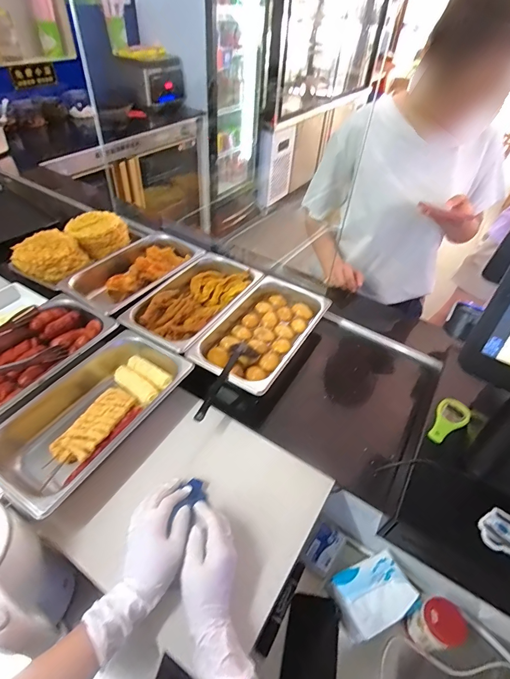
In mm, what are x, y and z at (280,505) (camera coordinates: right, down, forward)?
(39, 254, 554)

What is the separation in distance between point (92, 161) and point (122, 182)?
0.28 m

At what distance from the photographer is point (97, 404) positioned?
24.36 inches

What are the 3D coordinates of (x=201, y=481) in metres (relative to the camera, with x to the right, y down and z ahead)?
(-0.085, 0.223, 0.568)

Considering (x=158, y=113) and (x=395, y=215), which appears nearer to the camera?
(x=395, y=215)

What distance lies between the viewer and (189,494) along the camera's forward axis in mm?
536

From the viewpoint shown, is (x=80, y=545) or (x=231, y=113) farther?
(x=231, y=113)

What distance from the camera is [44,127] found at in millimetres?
1866

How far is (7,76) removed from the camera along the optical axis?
5.657ft

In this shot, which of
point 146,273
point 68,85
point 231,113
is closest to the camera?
point 146,273

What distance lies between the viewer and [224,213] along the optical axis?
273.5cm

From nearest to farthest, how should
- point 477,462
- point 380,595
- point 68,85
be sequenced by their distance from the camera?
1. point 477,462
2. point 380,595
3. point 68,85

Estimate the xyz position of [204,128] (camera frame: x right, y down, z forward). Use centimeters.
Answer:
(-31.7, -131.3, 225.7)

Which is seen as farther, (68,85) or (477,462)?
(68,85)

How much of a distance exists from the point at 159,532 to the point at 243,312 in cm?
47.1

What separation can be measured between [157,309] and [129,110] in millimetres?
1989

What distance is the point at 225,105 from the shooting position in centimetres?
236.5

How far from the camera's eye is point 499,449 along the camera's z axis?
1.544 ft

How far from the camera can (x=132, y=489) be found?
0.56 m

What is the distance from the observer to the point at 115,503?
538 millimetres

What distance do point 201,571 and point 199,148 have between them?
240.4 centimetres

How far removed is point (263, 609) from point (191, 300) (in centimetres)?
56.1

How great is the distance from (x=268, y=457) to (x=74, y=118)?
214.6cm
